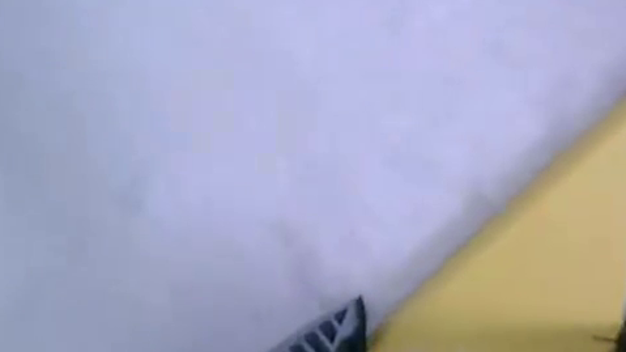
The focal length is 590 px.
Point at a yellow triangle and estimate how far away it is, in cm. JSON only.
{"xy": [498, 347], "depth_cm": 12.0}
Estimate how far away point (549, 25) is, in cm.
10.5
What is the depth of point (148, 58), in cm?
11.2
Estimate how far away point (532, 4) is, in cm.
10.4
